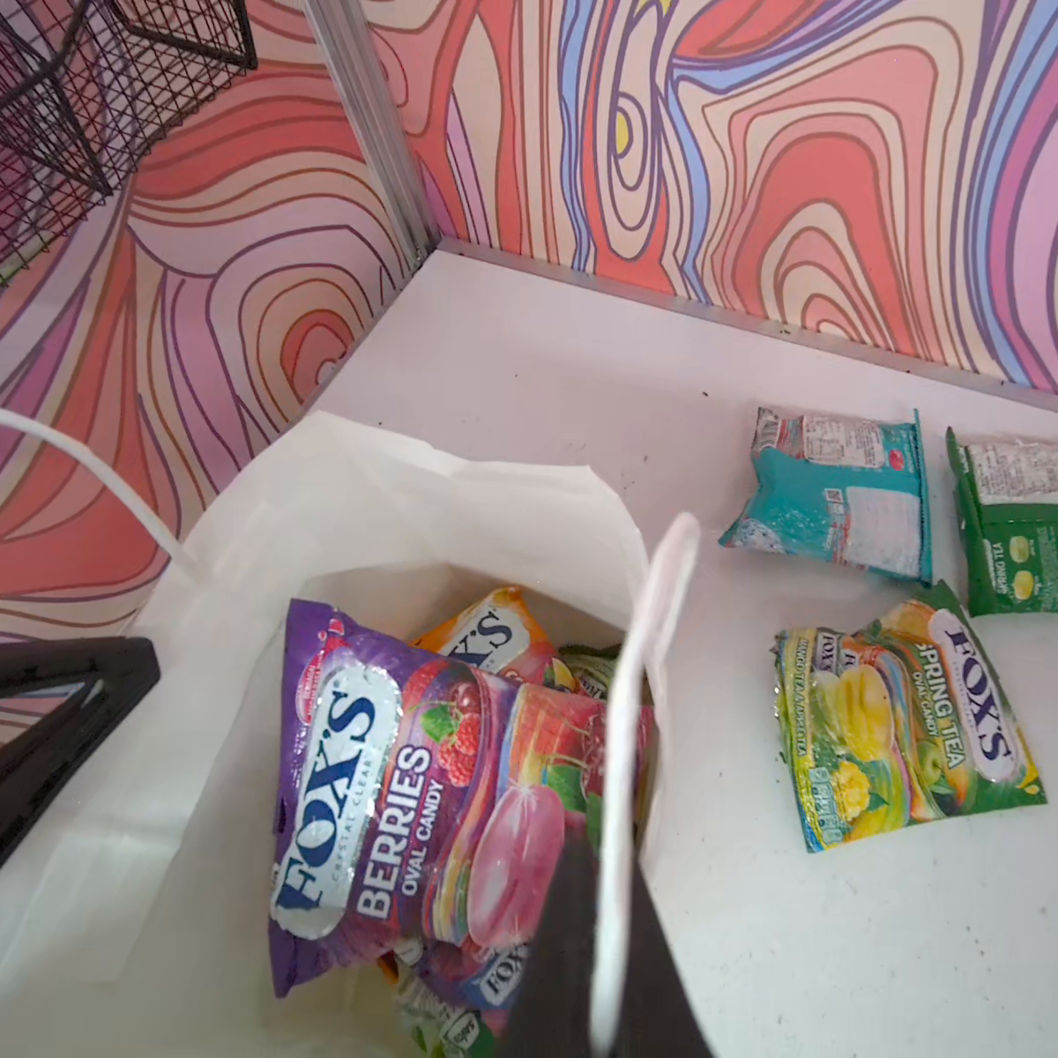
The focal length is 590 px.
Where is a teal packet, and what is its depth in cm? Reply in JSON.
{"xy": [835, 504], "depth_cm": 43.0}
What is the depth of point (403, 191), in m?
0.670
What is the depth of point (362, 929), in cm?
21.7
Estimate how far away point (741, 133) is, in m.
0.482
